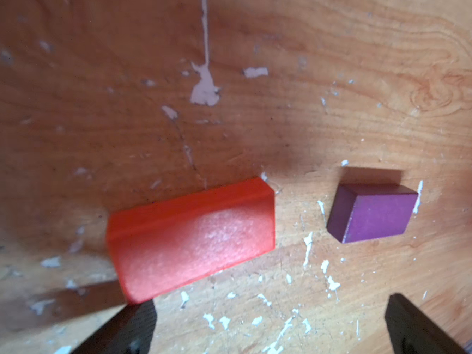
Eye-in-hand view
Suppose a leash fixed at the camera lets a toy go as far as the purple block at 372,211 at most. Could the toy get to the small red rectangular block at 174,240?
yes
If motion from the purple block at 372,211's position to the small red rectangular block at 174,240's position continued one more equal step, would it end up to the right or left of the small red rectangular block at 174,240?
left
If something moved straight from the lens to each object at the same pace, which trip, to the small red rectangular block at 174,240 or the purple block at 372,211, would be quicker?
the small red rectangular block
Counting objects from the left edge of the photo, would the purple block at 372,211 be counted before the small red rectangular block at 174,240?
no
